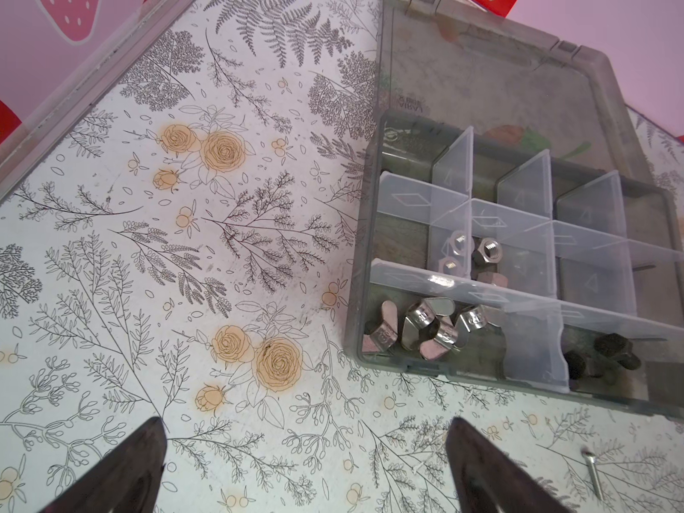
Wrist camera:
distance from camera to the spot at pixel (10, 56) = 20 centimetres
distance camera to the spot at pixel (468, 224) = 23 centimetres
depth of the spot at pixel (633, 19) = 44 centimetres
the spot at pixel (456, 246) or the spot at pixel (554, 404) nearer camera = the spot at pixel (456, 246)
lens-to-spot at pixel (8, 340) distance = 17 centimetres
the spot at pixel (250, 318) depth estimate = 22 centimetres
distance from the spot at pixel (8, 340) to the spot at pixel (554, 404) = 44 centimetres
